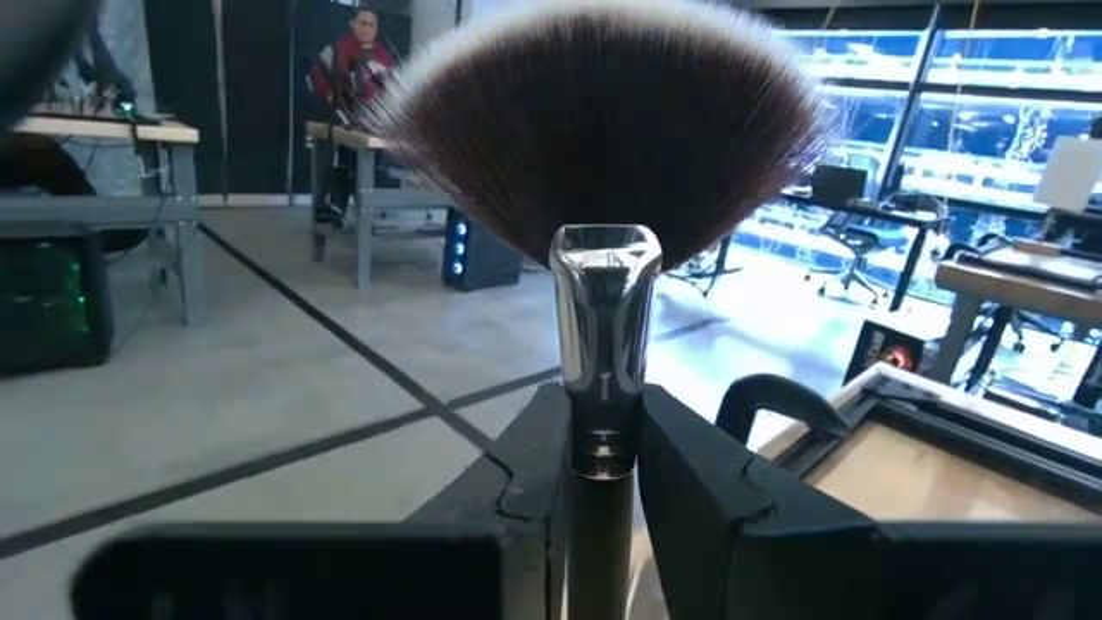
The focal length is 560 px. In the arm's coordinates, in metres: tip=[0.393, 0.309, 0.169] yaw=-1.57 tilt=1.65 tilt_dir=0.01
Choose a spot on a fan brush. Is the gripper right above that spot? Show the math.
Fan brush: at (593, 140)
Where the gripper would land: (606, 412)
Offset right in the image ≈ -0.008 m
Offset up in the image ≈ 0.000 m
Image right, in the arm's axes = (cos(yaw), sin(yaw)) = (cos(-1.57), sin(-1.57)) = (0.001, -1.000)
Image up, in the arm's axes = (-sin(yaw), cos(yaw)) = (1.000, 0.001)
Move = offset right × image right + offset up × image up = -0.008 × (0.001, -1.000) + 0.000 × (1.000, 0.001) = (0.000, 0.008) m
Goal = tip + move = (0.393, 0.309) + (0.000, 0.008) = (0.393, 0.317) m
Distance to move = √(0.000² + 0.008²) = 0.008 m
Lined up (within 0.02 m)? 0.008 < 0.02, so yes
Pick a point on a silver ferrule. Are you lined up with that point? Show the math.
Silver ferrule: at (600, 452)
Where the gripper would land: (606, 412)
Offset right in the image ≈ -0.002 m
Offset up in the image ≈ -0.015 m
Image right, in the arm's axes = (cos(yaw), sin(yaw)) = (cos(-1.57), sin(-1.57)) = (0.001, -1.000)
Image up, in the arm's axes = (-sin(yaw), cos(yaw)) = (1.000, 0.001)
Move = offset right × image right + offset up × image up = -0.002 × (0.001, -1.000) + (-0.015) × (1.000, 0.001) = (-0.015, 0.002) m
Goal = tip + move = (0.393, 0.309) + (-0.015, 0.002) = (0.378, 0.311) m
Distance to move = √((-0.015)² + 0.002²) = 0.015 m
Lined up (within 0.02 m)? 0.015 < 0.02, so yes
